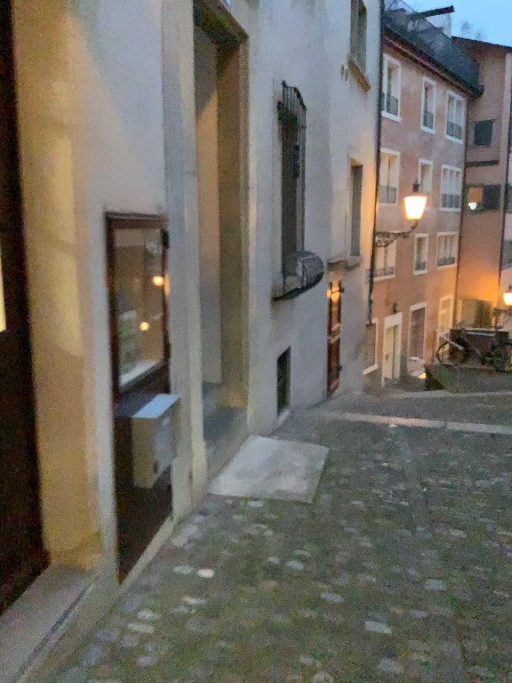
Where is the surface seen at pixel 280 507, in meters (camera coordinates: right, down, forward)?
(0.15, 1.01, 3.36)

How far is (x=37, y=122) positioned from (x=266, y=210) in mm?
3097

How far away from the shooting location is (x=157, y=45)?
244cm

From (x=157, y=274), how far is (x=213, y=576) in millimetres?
1413

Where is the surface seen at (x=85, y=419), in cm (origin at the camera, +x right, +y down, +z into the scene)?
(-61, 30, 206)

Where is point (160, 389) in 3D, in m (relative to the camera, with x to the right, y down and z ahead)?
(-0.44, 0.26, 2.68)

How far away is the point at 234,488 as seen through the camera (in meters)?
3.55

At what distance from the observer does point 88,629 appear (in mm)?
2049

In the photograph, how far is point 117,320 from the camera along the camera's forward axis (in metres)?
2.44

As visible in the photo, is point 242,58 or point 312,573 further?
point 242,58

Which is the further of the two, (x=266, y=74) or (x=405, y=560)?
(x=266, y=74)

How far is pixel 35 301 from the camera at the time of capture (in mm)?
1943

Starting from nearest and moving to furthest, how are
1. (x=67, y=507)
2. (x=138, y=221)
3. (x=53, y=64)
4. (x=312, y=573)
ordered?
1. (x=53, y=64)
2. (x=67, y=507)
3. (x=138, y=221)
4. (x=312, y=573)

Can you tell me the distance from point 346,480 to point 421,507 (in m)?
0.56

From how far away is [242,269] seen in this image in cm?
448

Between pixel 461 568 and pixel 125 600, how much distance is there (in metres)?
1.59

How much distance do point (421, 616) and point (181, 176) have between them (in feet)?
7.51

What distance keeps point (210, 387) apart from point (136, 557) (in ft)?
5.97

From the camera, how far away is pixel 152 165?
8.18 ft

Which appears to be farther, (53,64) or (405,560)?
(405,560)

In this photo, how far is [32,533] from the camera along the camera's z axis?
2.08 m

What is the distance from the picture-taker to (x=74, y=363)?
2027 millimetres

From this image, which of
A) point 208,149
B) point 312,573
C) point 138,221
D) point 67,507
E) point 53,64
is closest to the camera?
point 53,64
